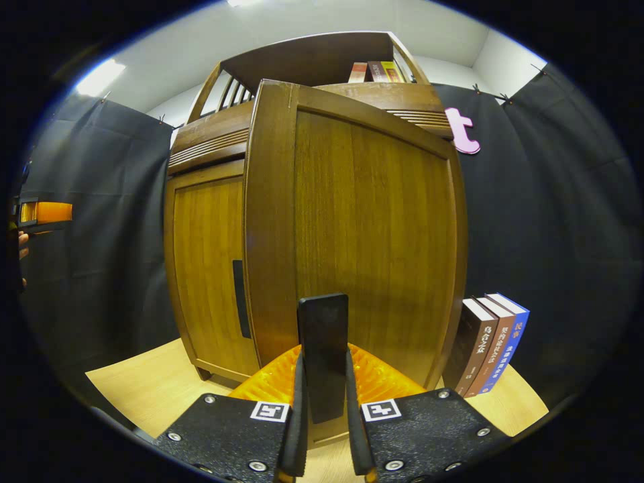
**Report the point-to-point distance between the surface at (165,119) and the surface at (189,288). Answer in centimeters.**
139 cm

**Depth comparison between the surface at (192,302) and the surface at (165,119): which is farther?**
the surface at (165,119)

**need distance the surface at (175,202) to the surface at (192,302)
Answer in centimeters.**
26 cm

**Give me the depth of the surface at (175,202). Answer in centimeters.**
39 cm

**Which is nearer in depth, the surface at (292,142) or the surface at (203,121)?**
the surface at (292,142)

